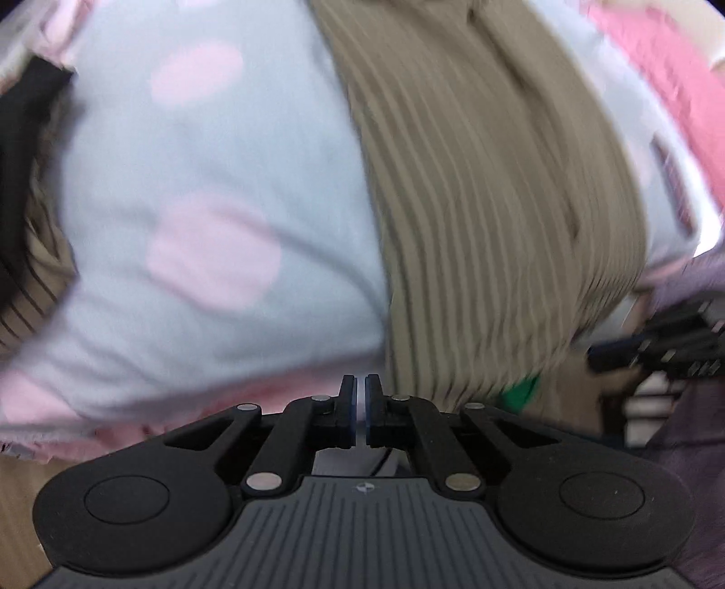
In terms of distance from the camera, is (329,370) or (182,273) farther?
(329,370)

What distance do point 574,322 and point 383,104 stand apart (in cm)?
21.9

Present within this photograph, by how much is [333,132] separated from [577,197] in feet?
0.669

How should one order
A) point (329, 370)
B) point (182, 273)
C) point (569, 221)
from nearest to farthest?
1. point (182, 273)
2. point (329, 370)
3. point (569, 221)

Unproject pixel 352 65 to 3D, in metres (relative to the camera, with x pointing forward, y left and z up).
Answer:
(0.207, 0.007, 0.176)

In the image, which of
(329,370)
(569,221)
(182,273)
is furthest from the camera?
(569,221)

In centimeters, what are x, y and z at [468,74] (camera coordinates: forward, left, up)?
(22.7, -8.9, 19.2)

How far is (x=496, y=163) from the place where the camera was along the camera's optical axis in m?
0.215

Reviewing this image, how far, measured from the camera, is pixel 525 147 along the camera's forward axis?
22.4cm

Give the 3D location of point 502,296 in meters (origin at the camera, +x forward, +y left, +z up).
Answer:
(0.209, -0.091, 0.005)

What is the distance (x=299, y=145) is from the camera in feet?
0.648

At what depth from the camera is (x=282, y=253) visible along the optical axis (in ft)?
0.601

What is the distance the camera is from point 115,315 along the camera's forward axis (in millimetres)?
156

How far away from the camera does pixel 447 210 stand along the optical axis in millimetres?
199

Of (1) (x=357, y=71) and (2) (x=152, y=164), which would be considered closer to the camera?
(2) (x=152, y=164)

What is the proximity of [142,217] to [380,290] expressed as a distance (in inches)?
5.92

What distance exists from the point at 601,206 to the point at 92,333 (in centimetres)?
40.0

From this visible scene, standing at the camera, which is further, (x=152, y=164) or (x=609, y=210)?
(x=609, y=210)

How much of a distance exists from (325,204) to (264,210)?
3.6 cm

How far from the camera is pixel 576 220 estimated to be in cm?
23.1

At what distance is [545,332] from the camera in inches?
8.75

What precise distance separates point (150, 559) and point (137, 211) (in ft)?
0.636

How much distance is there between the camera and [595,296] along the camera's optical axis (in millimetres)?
249
